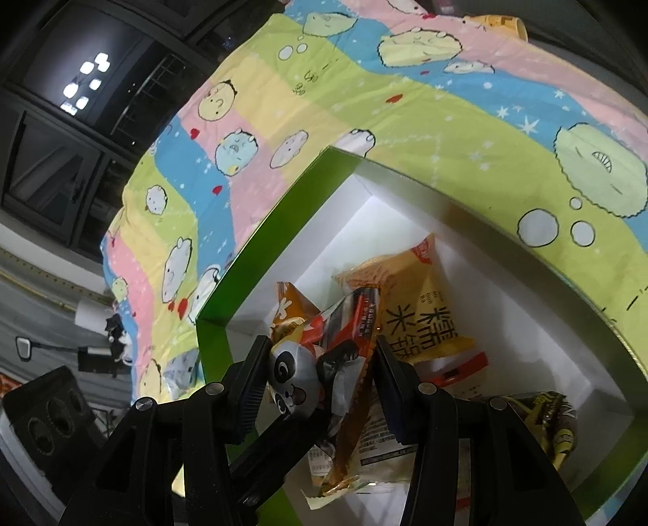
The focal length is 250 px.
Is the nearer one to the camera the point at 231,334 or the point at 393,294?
the point at 393,294

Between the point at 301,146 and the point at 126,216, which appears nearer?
the point at 301,146

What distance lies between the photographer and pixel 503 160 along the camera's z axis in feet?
0.508

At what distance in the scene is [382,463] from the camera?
84 mm

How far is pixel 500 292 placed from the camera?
12.6 centimetres

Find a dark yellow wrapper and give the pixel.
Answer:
(555,417)

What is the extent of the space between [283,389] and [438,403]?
0.057m

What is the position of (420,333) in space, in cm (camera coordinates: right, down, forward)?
(5.3, 3.1, 12.6)

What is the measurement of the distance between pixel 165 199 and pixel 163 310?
26.9cm

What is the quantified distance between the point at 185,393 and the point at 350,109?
0.468 metres

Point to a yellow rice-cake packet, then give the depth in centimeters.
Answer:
[421,300], 13.3 centimeters

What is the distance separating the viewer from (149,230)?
0.532 m

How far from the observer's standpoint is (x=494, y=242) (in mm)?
91

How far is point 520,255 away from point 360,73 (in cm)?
45.5

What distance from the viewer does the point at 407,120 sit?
235mm

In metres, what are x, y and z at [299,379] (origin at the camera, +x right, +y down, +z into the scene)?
(-0.009, 0.038, 0.088)

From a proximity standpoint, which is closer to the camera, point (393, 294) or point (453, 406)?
point (453, 406)

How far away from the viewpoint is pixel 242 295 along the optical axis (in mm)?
224

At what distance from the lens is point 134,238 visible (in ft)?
1.772
